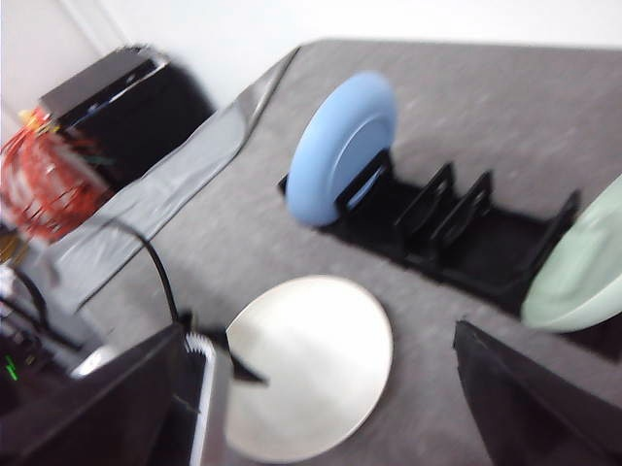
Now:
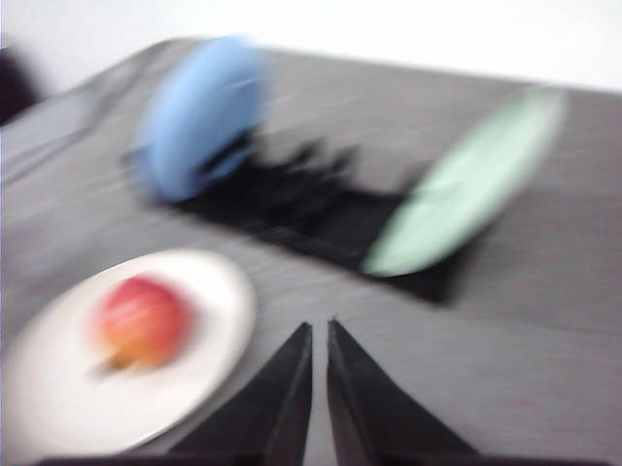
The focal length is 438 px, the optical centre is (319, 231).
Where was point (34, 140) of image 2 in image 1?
[198, 162]
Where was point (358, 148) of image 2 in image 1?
[499, 156]
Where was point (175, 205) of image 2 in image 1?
[319, 228]
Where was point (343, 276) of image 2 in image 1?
[487, 310]
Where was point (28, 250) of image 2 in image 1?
[204, 270]
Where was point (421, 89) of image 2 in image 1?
[575, 76]
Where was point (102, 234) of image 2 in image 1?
[259, 256]
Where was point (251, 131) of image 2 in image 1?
[385, 153]
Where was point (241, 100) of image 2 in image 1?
[376, 132]
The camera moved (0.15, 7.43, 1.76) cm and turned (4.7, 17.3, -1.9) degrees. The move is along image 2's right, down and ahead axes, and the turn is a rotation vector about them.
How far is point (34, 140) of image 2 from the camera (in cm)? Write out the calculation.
In image 1: (198, 162)
Lens distortion: small
With the camera's turn undone = (198, 162) rotated by (-4.7, -17.3, 1.9) degrees = (42, 185)
Shift in y = 185 - 140 = 45 px
Pixels from centre = 185 - 231 = -46 px
Depth = (focal length × move down - pixels from centre × move ahead) / shift = (438 × 7.43 - (-46) × 1.76) / 45 = (3254.34 - (-80.96)) / 45 = 3335.3 / 45 = 74.1 cm
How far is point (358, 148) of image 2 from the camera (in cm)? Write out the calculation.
In image 1: (499, 156)
Lens distortion: small
With the camera's turn undone = (499, 156) rotated by (-4.7, -17.3, 1.9) degrees = (358, 200)
Shift in y = 200 - 148 = 52 px
Pixels from centre = 200 - 231 = -31 px
Depth = (focal length × move down - pixels from centre × move ahead) / shift = (438 × 7.43 - (-31) × 1.76) / 52 = (3254.34 - (-54.56)) / 52 = 3308.9 / 52 = 63.6 cm
